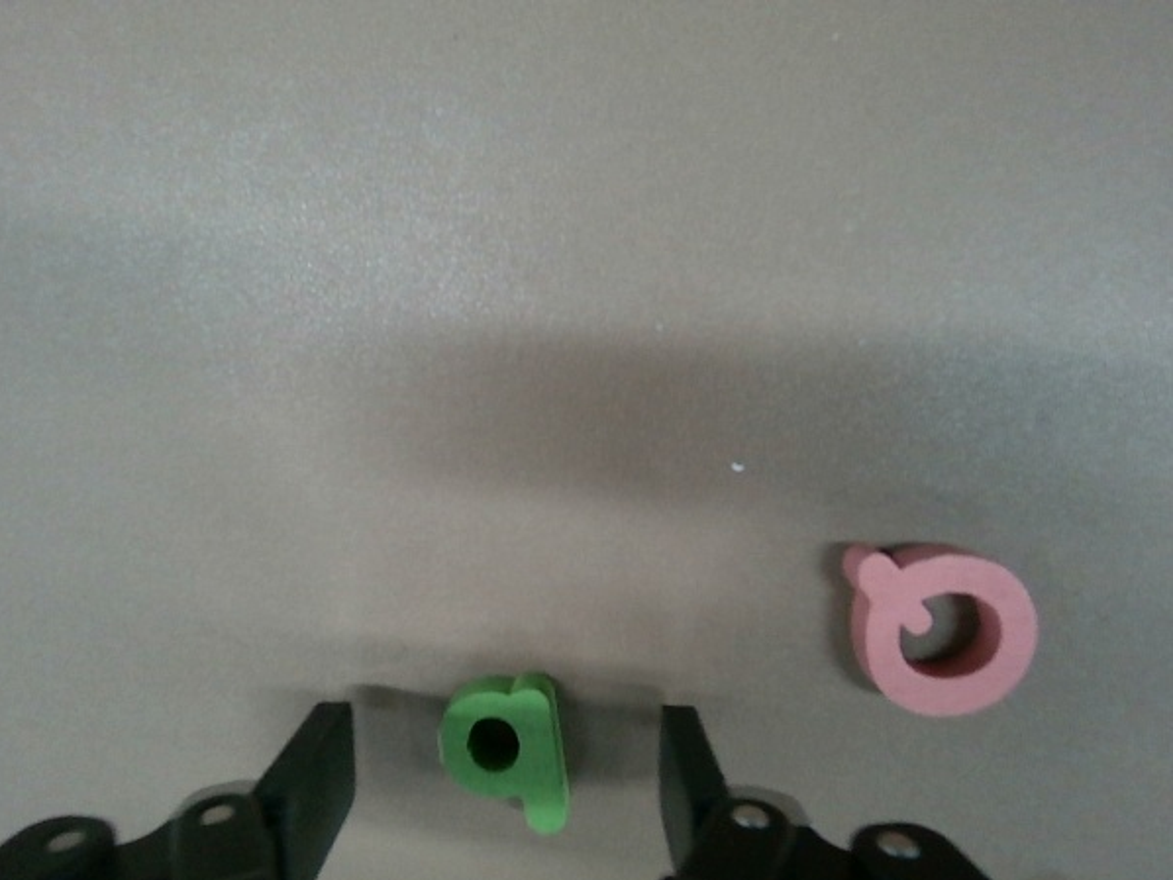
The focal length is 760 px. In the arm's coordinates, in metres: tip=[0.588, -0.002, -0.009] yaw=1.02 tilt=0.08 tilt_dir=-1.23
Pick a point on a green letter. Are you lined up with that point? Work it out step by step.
Green letter: at (505, 751)
Where the gripper would land: (503, 765)
Gap right in the picture ≈ 0.000 m
Gap up in the picture ≈ 0.006 m
Picture right, in the arm's axes = (cos(yaw), sin(yaw)) = (cos(1.02), sin(1.02)) = (0.523, 0.852)
Picture up, in the arm's axes = (-sin(yaw), cos(yaw)) = (-0.852, 0.523)
Move = gap right × picture right + gap up × picture up = 0.000 × (0.523, 0.852) + 0.006 × (-0.852, 0.523) = (-0.005, 0.003) m
New position = tip + move = (0.588, -0.002) + (-0.005, 0.003) = (0.583, 0.001) m
Distance to move = √((-0.005)² + 0.003²) = 0.006 m
Lined up (within 0.02 m)? 0.006 < 0.02, so yes
